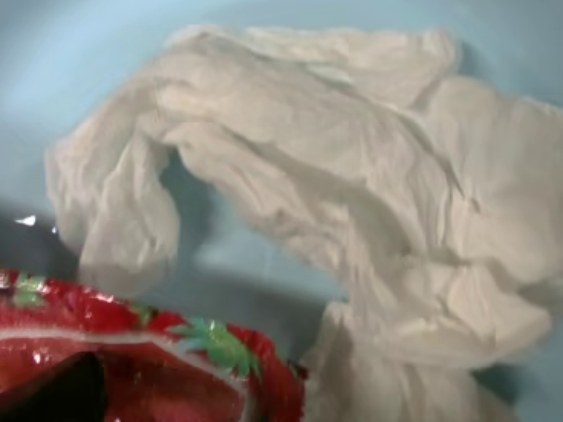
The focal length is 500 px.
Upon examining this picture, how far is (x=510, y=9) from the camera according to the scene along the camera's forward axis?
0.103 metres

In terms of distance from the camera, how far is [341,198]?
0.100 metres

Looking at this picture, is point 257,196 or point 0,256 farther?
point 0,256

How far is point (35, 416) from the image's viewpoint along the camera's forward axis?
0.080 m

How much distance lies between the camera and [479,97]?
0.100 m

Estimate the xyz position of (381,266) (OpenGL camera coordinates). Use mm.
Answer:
(20, -11, -96)

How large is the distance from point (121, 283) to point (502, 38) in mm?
98

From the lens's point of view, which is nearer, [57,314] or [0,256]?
[57,314]

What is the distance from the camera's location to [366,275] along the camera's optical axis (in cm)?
9.6

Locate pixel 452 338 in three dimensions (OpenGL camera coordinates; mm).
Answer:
(33, -25, -93)

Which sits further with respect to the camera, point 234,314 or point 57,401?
point 234,314

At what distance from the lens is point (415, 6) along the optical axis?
113 mm

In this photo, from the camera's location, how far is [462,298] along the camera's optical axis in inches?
3.69

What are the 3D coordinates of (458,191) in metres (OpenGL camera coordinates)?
(0.037, 0.004, -0.099)

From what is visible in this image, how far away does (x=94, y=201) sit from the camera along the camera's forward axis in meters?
0.108

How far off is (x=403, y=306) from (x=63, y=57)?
0.322 ft

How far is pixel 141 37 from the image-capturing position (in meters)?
0.124

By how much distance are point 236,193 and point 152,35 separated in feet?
0.159

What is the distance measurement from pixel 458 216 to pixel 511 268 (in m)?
0.015

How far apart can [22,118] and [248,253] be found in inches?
2.49
